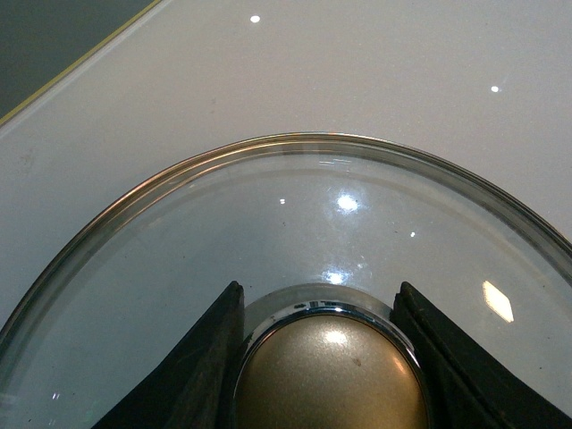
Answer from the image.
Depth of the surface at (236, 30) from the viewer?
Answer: 0.246 meters
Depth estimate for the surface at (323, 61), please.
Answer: 0.227 meters
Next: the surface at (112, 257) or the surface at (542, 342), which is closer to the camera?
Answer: The surface at (542, 342)
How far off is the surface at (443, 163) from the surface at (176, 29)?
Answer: 0.202 meters
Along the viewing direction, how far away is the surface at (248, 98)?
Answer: 0.211 meters
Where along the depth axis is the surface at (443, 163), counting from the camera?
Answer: 0.168 meters
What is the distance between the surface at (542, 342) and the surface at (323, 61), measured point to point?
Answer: 0.190 meters
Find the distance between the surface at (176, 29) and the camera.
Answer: 0.248 meters
